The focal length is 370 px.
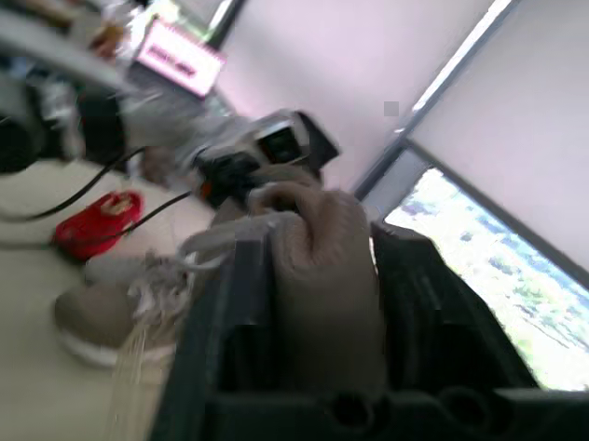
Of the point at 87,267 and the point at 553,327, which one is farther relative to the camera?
the point at 553,327

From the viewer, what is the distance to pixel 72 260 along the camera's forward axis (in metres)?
0.49

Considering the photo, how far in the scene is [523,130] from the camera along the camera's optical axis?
857 mm

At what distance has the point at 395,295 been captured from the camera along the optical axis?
0.07 m

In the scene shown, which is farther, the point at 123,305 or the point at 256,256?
the point at 123,305

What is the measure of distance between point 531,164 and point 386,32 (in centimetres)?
66.0

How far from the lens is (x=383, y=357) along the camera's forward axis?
72mm

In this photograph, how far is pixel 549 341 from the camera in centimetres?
83.5

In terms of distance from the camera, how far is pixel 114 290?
415 mm

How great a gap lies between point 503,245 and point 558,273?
0.14 m

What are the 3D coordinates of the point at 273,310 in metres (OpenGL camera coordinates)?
(-0.004, -0.018, -0.073)

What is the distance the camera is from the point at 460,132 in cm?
97.3

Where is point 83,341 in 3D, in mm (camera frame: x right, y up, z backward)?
(-227, -130, -385)

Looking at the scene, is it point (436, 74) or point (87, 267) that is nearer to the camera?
point (87, 267)

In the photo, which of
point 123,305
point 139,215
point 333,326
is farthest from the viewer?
point 139,215

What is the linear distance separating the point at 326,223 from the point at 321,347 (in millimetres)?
29

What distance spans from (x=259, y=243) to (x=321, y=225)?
1.6cm

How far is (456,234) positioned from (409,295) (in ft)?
3.53

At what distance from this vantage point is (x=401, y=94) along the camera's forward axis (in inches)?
44.75

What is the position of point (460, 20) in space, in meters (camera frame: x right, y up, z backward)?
(0.473, 0.571, -1.019)

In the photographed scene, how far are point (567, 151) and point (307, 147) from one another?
76.6 cm

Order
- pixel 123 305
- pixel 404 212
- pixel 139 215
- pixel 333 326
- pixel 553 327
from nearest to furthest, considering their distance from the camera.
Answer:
pixel 333 326 → pixel 123 305 → pixel 139 215 → pixel 553 327 → pixel 404 212

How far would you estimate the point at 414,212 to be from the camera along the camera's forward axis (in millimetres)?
1145
